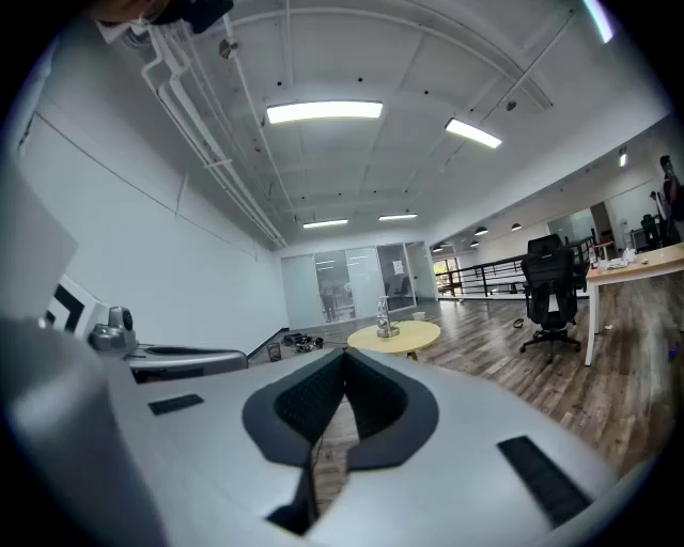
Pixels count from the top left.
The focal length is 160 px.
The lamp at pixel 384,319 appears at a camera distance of 3.4 ft.
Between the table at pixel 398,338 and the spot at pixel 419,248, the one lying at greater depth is the spot at pixel 419,248.
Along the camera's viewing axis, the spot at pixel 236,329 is 8.2 ft out.
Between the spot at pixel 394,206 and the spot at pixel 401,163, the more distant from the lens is the spot at pixel 394,206.
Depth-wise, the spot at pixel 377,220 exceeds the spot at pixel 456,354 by 13.8 ft.
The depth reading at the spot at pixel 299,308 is 17.2 ft.
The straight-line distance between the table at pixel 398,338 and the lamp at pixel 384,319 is 0.5 ft.
